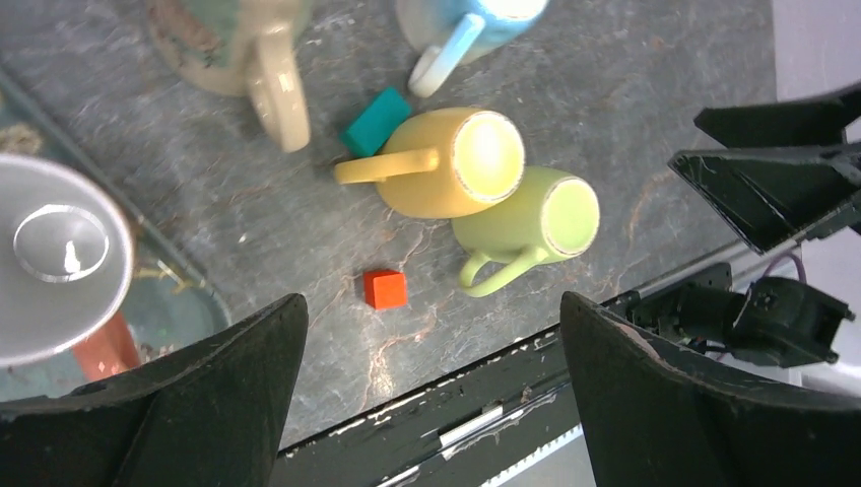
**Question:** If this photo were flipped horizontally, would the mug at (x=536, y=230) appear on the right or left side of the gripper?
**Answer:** left

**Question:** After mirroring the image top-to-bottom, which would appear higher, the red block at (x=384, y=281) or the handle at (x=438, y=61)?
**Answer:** the red block

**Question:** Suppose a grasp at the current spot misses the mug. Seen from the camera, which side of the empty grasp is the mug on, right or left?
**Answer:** right

